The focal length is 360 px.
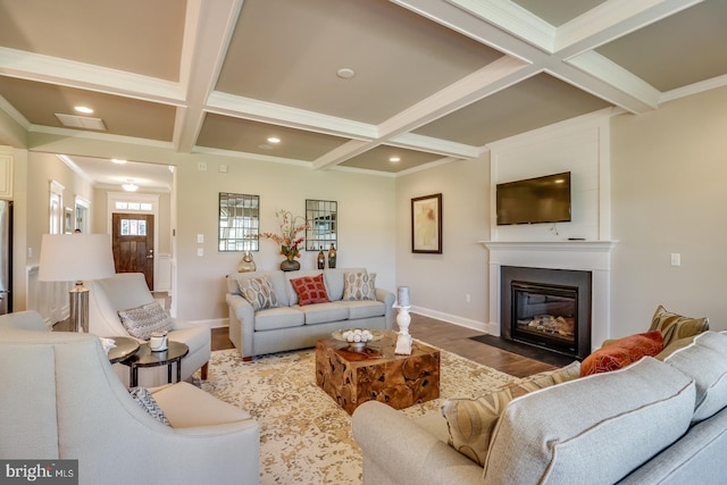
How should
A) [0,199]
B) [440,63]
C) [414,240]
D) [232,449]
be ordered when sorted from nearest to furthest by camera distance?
[232,449]
[440,63]
[0,199]
[414,240]

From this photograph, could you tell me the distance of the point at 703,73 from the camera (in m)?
2.78

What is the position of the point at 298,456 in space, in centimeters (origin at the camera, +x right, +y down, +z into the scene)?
(-37, 122, 205)

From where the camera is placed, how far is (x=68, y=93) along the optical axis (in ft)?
10.4

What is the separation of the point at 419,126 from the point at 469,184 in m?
1.70

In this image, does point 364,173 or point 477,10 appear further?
point 364,173

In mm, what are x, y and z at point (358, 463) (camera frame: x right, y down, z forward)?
(-28, 1232, 1991)

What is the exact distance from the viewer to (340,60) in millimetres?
2613

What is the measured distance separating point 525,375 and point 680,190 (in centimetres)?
211

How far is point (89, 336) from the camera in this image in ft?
3.78

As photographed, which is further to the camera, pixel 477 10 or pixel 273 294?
pixel 273 294

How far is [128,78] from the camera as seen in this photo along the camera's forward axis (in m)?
2.86

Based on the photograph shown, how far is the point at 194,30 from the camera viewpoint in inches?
81.3

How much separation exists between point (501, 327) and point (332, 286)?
87.9 inches

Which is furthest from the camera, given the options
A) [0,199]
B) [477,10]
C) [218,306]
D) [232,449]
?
[218,306]

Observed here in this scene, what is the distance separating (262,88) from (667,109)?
3555mm

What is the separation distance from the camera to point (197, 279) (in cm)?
502

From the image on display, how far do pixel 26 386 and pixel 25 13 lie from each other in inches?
89.8

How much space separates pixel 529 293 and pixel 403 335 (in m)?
2.36

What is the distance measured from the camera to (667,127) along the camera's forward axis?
10.4 feet

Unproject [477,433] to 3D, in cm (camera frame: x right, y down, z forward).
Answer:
(33, 56, 104)

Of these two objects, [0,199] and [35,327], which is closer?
[35,327]

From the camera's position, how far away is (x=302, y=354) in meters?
3.80
